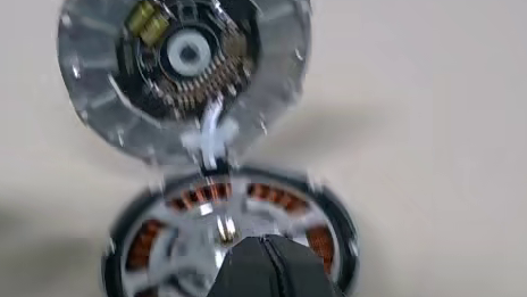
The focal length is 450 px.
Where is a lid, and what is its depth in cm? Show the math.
Pixel: (185, 24)
Edge pixels: (58, 47), (309, 47)
Apparent size = 309 - 58 = 251 px
Physical size ~ 9.2 cm
Distance = focal length * physical size / apparent size = 450 * 9.2 / 251 = 16.5 cm
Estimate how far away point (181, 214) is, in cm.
18.0
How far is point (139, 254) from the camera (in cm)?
17.0
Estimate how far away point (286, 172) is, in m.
0.185
